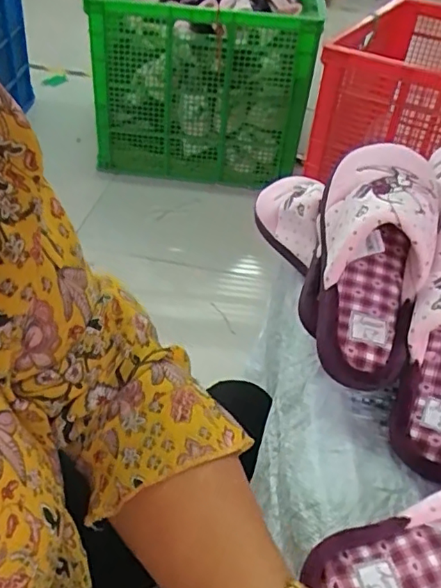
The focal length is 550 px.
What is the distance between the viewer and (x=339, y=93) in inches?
49.09

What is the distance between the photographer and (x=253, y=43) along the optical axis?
4.519 ft

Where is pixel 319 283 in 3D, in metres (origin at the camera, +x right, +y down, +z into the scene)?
(0.089, -0.010, 0.499)

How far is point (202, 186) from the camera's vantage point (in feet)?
5.395

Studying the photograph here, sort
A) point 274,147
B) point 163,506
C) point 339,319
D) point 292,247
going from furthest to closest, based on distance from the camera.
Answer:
point 274,147 > point 292,247 > point 339,319 > point 163,506

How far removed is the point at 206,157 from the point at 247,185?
0.483 feet

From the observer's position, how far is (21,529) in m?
0.258

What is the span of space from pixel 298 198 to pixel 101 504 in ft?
1.269

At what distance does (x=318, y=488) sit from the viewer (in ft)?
1.429

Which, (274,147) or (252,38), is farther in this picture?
(274,147)

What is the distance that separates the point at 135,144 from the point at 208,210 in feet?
0.958

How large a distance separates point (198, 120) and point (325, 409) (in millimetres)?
1229

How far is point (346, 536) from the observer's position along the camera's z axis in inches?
14.70

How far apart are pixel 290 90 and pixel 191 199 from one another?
427mm

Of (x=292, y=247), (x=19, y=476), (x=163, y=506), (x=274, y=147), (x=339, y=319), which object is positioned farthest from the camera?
(x=274, y=147)

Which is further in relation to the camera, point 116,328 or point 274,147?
point 274,147

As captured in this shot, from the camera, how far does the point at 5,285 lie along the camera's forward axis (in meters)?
0.239

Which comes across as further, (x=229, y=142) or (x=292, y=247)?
(x=229, y=142)

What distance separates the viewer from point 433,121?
139.9cm

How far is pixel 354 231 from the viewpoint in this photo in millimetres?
465

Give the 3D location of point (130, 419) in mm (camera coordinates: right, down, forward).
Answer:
(-52, 73, 322)

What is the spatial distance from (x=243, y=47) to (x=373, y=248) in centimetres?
109.4

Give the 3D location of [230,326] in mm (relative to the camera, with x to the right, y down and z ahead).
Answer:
(23, 72, 1260)
